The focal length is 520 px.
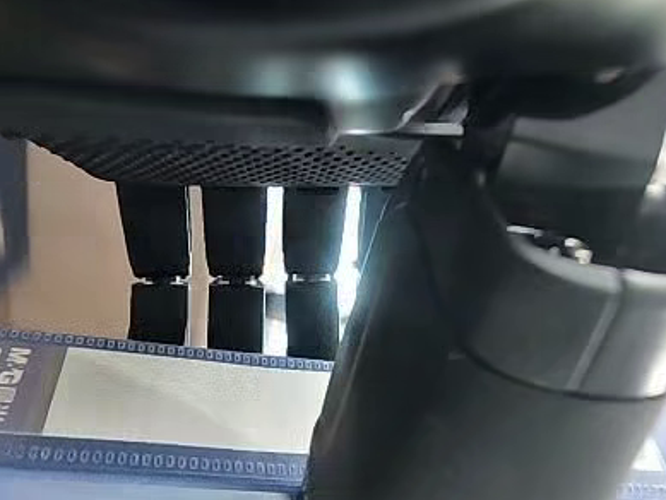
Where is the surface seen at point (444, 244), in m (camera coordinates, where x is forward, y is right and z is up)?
(0.066, 0.014, 0.001)

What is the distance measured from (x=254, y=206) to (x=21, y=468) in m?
0.082

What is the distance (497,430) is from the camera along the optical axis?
0.213ft

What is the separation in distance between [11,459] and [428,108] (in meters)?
0.098

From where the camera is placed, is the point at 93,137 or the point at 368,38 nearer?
the point at 368,38

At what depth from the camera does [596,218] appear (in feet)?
0.205

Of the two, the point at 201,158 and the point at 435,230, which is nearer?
the point at 435,230

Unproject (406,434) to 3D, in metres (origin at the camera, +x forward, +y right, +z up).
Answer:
(0.072, 0.010, -0.026)

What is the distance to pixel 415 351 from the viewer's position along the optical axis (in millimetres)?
69

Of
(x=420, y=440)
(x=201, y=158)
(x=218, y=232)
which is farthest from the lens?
(x=218, y=232)

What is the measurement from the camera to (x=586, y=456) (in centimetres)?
6.4

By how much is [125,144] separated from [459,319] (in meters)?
0.059

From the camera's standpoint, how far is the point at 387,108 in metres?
0.059

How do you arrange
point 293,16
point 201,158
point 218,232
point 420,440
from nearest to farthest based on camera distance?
point 293,16 → point 420,440 → point 201,158 → point 218,232

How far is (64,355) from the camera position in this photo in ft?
0.362

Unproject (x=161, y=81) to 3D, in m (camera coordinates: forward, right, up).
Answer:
(0.055, -0.018, 0.018)

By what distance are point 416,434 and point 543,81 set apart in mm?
46

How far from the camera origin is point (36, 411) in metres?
0.101

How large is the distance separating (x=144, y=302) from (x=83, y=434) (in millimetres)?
48

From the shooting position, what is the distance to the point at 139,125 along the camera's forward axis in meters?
0.062

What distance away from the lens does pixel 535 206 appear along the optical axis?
6.3 cm

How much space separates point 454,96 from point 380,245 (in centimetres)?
2.1

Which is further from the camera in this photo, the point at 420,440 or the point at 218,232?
the point at 218,232
